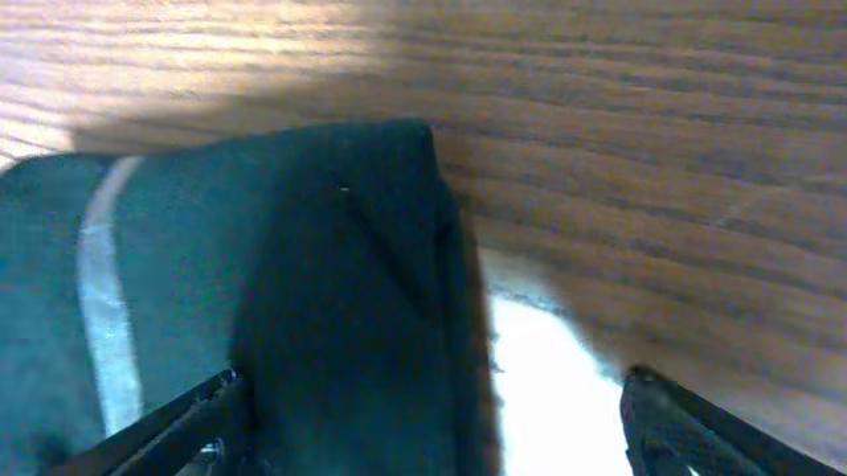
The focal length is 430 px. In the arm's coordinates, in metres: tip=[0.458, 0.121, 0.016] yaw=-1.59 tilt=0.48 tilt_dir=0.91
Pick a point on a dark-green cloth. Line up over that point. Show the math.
Dark-green cloth: pixel (289, 229)
Spot straight below the gripper: (422, 391)
Error right in the picture ≈ -0.027 m
Error up in the picture ≈ 0.036 m
Picture right, in the arm's axes = (cos(yaw), sin(yaw)) = (cos(-1.59), sin(-1.59)) = (-0.019, -1.000)
Picture up, in the arm's axes = (-sin(yaw), cos(yaw)) = (1.000, -0.019)
Move = error right · picture right + error up · picture up = -0.027 · (-0.019, -1.000) + 0.036 · (1.000, -0.019) = (0.037, 0.026) m
Goal = tip + move = (0.458, 0.121) + (0.037, 0.026) = (0.495, 0.147) m
Length of the move = √(0.037² + 0.026²) = 0.045 m
Lined up before moving (within 0.02 m)? 0.045 ≥ 0.02, so no
